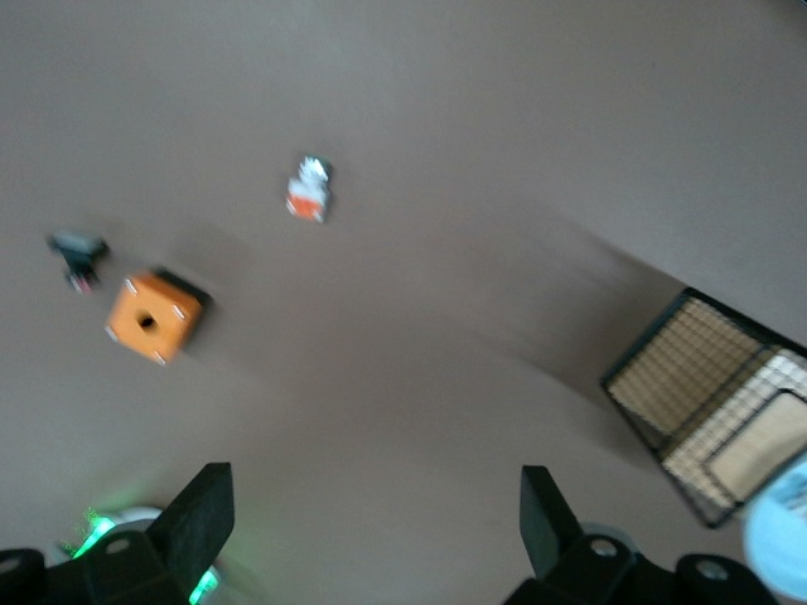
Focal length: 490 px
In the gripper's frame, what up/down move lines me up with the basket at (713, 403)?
Down 2.1 in.
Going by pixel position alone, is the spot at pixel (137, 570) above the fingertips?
No.
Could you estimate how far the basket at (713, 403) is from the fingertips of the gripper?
16.3 in.
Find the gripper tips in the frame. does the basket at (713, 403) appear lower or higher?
Higher.
